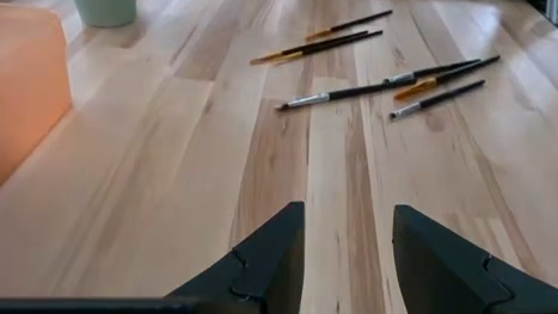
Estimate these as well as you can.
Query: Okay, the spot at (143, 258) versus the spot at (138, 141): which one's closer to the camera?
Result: The spot at (143, 258)
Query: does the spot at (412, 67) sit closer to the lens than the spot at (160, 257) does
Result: No
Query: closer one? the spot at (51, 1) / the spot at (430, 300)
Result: The spot at (430, 300)
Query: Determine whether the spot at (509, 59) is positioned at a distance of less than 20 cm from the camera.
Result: No
